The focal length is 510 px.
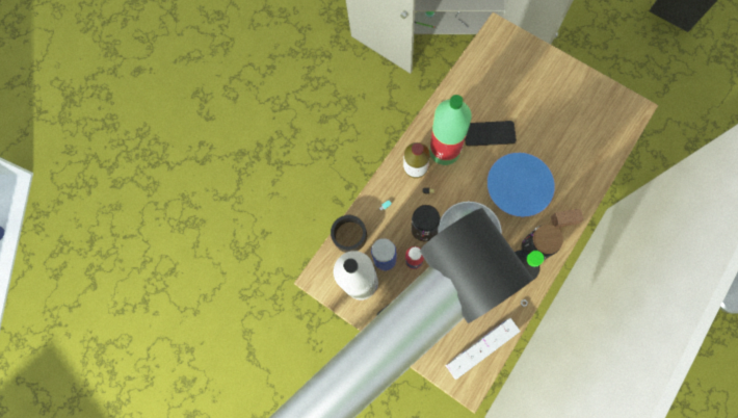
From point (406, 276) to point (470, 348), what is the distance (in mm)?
244

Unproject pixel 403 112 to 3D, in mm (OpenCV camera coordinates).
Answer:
(163, -448, 2366)

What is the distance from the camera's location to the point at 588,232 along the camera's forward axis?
2.173 metres

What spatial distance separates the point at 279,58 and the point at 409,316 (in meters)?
2.071

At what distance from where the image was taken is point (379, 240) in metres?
1.229

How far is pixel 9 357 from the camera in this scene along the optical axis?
7.185 feet

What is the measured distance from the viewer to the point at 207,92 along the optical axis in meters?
2.451

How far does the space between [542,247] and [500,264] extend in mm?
648

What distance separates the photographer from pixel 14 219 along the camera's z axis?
2329 millimetres

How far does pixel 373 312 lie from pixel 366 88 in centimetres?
136.3

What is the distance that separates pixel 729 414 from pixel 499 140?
1545 millimetres

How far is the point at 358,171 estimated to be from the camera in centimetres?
230.6

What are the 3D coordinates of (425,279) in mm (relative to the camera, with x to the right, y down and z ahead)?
(74, 91, 666)

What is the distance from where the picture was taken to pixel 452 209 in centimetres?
135.8

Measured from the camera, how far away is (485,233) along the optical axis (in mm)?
638

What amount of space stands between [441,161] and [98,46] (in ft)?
6.611

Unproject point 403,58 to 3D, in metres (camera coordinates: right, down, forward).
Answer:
(0.161, -0.692, 2.331)

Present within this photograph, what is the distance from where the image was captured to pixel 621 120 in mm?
1426
